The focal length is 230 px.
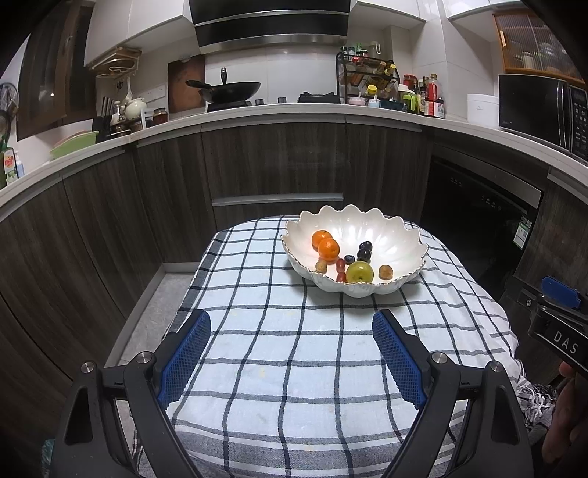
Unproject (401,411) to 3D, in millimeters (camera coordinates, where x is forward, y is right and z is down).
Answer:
(190, 129, 188)

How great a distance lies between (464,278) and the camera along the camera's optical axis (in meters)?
0.37

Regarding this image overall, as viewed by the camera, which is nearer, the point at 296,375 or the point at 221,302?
the point at 296,375

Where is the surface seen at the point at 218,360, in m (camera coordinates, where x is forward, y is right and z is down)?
(0.269, -0.098, 0.149)

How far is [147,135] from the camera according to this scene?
741 millimetres

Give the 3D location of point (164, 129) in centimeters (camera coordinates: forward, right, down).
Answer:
(73.9, -52.9, -50.4)

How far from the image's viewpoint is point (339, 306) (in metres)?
0.35

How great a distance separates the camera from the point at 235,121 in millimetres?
766

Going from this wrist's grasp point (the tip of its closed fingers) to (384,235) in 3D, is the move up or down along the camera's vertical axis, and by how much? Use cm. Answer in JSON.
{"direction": "up", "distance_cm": 7.0}

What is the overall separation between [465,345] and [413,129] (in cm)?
88.9

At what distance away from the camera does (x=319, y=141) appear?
0.82 meters

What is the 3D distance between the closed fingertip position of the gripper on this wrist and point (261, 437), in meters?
0.17

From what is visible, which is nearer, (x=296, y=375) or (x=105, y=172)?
(x=296, y=375)

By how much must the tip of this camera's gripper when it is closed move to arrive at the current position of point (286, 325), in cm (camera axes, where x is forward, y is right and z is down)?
(19.5, -0.6, 7.7)

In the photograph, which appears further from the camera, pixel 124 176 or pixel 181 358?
pixel 124 176

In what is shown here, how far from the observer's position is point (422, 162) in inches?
33.39

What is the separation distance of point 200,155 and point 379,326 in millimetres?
954

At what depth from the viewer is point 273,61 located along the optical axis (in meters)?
1.02

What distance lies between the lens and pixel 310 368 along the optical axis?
260 mm

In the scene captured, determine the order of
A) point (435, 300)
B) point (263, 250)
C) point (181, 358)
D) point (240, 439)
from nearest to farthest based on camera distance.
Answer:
point (181, 358) < point (240, 439) < point (435, 300) < point (263, 250)

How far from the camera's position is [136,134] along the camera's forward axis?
28.66 inches

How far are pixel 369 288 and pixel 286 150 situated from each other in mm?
717

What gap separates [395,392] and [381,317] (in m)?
0.20

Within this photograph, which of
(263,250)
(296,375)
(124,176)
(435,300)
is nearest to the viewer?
(296,375)

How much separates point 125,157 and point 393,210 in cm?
127.1

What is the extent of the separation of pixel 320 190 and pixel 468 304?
2.465 feet

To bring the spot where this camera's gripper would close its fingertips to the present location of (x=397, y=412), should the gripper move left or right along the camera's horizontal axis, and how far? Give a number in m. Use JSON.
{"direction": "right", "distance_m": 0.123}
